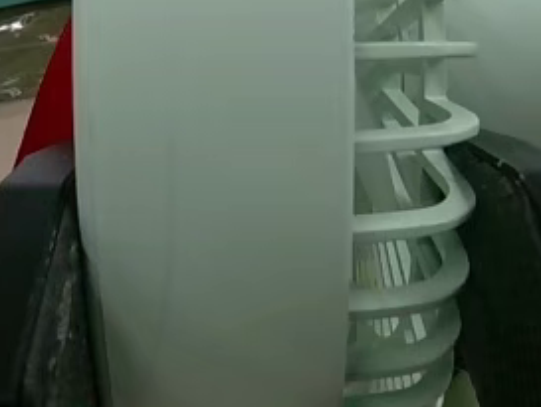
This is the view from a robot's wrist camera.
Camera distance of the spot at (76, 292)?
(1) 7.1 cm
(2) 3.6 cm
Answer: 1
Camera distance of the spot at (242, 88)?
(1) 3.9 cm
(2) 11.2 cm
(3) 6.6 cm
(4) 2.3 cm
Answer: 3
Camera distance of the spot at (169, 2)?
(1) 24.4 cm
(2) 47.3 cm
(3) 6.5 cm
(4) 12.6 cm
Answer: 3
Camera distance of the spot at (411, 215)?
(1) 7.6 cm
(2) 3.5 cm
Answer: 1
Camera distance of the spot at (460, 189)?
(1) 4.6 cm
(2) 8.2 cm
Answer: 2
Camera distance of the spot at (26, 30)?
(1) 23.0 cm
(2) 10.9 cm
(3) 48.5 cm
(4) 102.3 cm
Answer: 3
